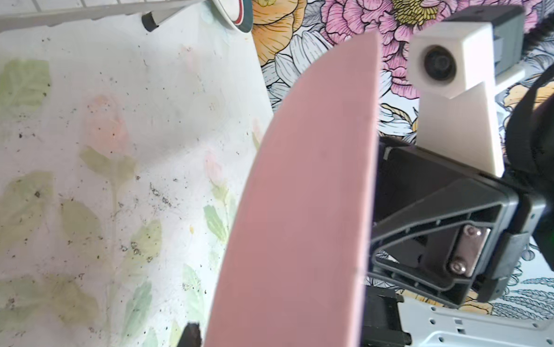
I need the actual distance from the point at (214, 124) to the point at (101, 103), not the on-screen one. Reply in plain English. The distance from the point at (214, 124) to the point at (101, 103) is 17.8 cm.
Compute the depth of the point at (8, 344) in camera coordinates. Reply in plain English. The point at (8, 344) appears at a camera distance of 14.1 cm.
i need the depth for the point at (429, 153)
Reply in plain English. The depth of the point at (429, 153) is 21.7 cm.
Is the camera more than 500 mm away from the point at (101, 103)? no
